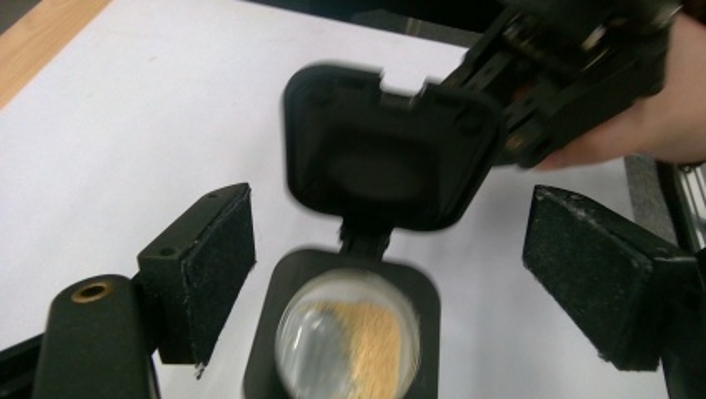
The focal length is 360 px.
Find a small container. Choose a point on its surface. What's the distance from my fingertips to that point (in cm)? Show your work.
Where the fingertips would meet: pixel (385, 206), depth ≈ 11.2 cm
Small container: pixel (347, 344), depth ≈ 21.9 cm
Forward = object depth - fingertip depth = 21.9 - 11.2 = 10.7 cm
Right of the fingertips ≈ -1.3 cm
Down from the fingertips ≈ 8.6 cm
Distance = sqrt(forward^2 + right^2 + down^2) = sqrt(10.7^2 + (-1.3)^2 + 8.6^2) = 13.8 cm
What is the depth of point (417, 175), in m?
0.133
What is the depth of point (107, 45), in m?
0.326
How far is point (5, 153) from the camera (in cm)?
26.3
